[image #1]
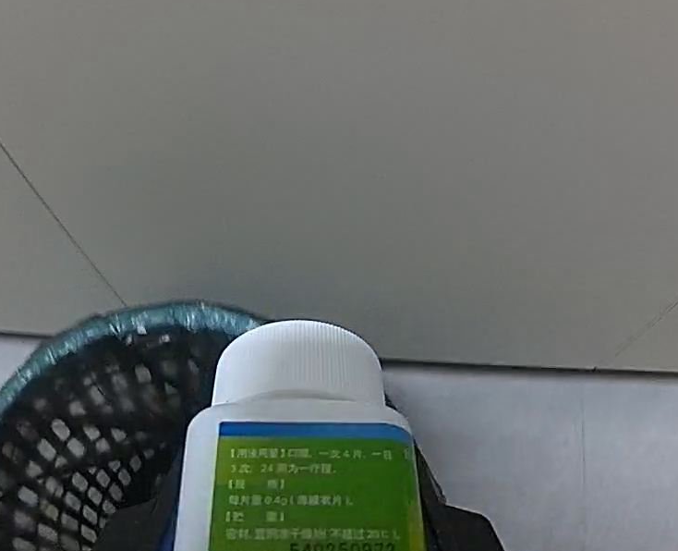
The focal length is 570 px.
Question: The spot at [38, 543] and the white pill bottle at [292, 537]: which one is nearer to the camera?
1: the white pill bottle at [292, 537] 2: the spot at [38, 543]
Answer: 1

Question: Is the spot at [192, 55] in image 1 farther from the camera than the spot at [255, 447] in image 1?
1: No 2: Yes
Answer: 2

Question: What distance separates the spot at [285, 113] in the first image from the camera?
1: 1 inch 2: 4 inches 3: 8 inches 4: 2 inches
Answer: 3

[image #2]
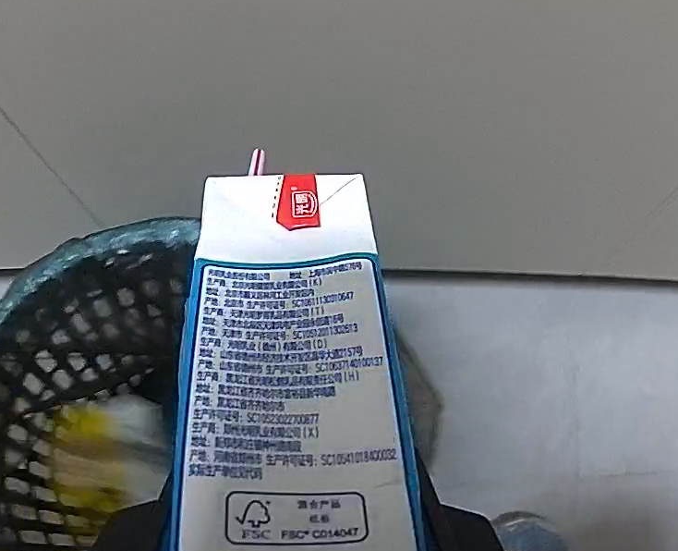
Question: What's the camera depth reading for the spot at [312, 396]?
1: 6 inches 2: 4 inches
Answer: 2

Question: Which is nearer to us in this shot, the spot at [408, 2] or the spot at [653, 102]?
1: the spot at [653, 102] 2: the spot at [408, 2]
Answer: 2

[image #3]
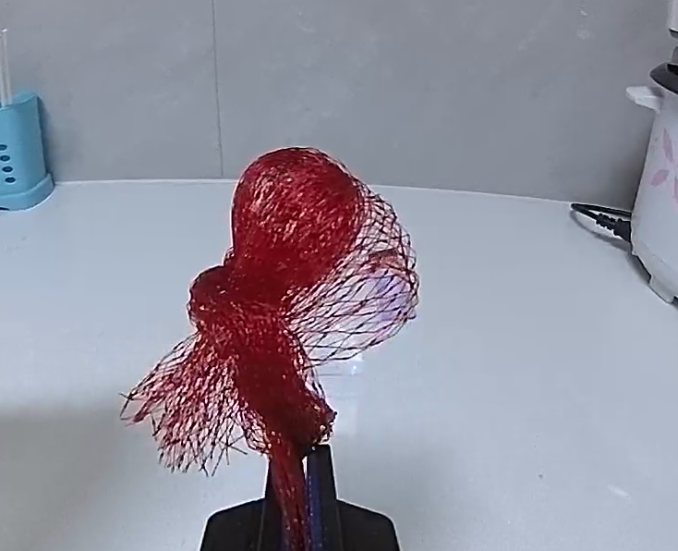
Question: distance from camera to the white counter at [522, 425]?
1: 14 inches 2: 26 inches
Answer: 1

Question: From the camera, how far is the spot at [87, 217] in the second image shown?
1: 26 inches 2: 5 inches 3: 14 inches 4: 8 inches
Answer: 3

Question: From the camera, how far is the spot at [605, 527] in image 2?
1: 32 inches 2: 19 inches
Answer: 2

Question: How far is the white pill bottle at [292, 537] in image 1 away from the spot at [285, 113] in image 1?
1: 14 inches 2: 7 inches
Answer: 2

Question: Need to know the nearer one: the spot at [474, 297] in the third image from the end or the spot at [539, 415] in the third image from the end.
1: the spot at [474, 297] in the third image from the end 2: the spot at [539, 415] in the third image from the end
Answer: 1

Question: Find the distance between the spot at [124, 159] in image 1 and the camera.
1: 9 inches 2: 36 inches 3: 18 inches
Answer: 1

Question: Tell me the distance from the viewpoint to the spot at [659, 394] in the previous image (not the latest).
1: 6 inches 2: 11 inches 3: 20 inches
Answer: 3

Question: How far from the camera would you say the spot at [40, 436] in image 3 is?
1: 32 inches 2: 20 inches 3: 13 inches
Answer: 3

